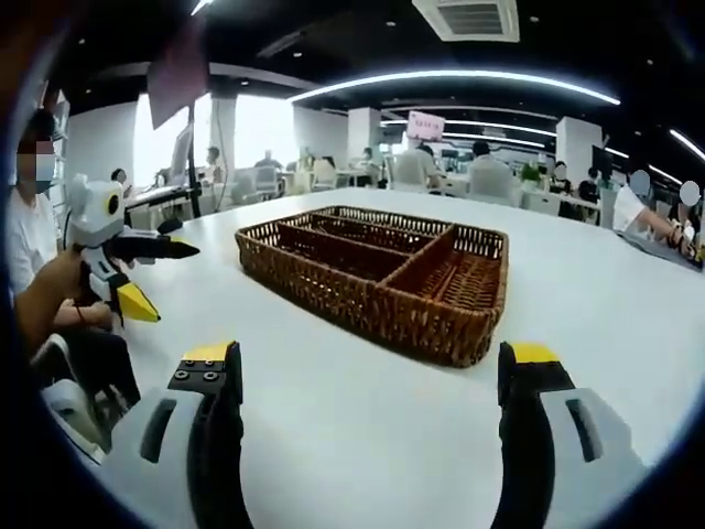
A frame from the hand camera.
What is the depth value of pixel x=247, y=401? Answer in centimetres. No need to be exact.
12 centimeters.
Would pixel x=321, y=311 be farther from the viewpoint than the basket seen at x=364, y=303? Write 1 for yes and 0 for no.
1
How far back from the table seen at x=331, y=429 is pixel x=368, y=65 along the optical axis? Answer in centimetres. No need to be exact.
298 centimeters.
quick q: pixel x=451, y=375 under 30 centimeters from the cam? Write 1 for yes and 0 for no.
1
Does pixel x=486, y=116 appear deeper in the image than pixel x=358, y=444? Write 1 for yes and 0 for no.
1
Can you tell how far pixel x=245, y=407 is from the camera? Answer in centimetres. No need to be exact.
11 centimeters.
